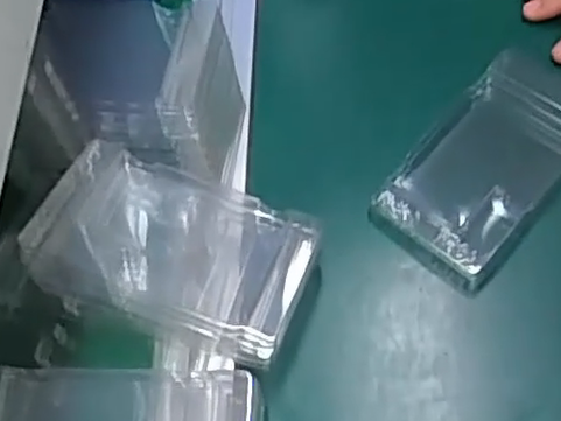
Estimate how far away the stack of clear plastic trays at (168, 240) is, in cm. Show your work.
Opposite edges: (42, 203), (299, 303)
Actual size ≈ 13.9 cm
Apparent size = sqrt((299 - 42)^2 + (303 - 203)^2) = 276 px
Focal length ≈ 750 px
Distance from the camera = focal length * actual size / apparent size = 750 * 13.9 / 276 = 37.8 cm
